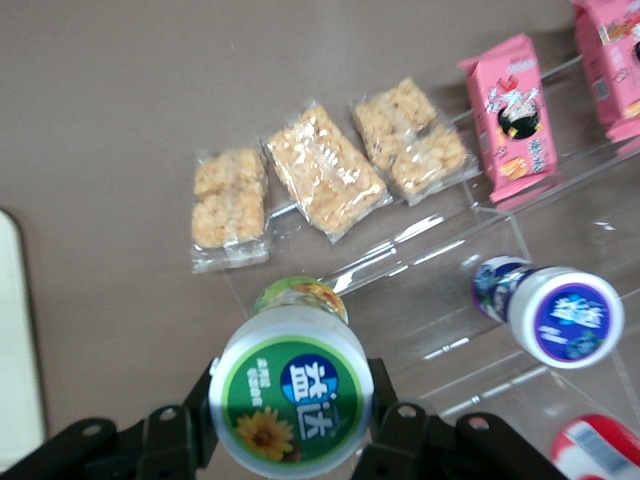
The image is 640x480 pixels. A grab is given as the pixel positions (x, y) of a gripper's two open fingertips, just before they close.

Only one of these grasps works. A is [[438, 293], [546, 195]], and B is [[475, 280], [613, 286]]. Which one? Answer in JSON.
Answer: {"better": "B", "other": "misses"}

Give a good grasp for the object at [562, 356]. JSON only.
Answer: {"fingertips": [[514, 364], [569, 251]]}

